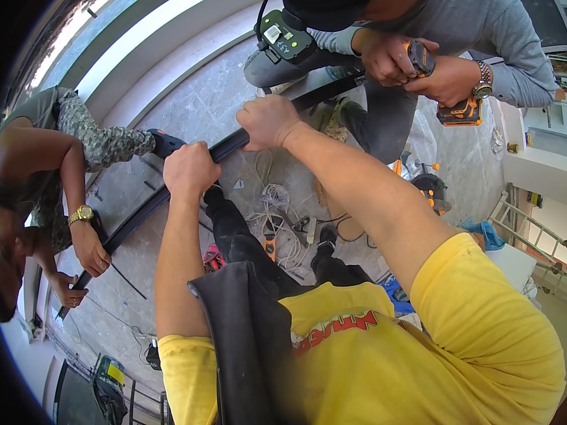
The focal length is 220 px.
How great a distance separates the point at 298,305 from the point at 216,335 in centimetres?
29.6

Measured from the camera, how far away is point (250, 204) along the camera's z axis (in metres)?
1.06

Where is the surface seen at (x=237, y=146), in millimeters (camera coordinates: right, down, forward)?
(-89, -124, 393)

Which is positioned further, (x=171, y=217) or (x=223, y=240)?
(x=223, y=240)

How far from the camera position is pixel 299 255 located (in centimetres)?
119.6

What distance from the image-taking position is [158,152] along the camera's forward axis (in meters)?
0.82

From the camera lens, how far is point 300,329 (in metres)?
0.35

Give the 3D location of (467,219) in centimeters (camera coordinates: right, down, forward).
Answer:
(167.2, 6.2, 147.4)

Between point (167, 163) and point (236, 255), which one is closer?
point (167, 163)

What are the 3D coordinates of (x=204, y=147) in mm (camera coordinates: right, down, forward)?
(-140, -111, 349)

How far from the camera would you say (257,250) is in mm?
687

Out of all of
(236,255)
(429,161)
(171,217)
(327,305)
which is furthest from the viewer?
(429,161)

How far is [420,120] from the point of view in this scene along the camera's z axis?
106.4 centimetres

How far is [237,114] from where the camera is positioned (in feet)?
1.19

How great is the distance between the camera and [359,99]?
0.97 meters

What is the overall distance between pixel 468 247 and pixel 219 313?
0.870 ft

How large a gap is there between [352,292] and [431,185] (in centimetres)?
66.7

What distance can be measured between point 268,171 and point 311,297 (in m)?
0.69

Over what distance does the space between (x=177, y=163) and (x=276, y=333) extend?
0.972ft

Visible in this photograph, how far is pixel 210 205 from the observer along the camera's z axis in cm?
93.0

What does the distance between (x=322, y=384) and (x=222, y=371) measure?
0.331 feet

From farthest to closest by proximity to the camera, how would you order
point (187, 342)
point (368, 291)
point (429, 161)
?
point (429, 161) → point (368, 291) → point (187, 342)
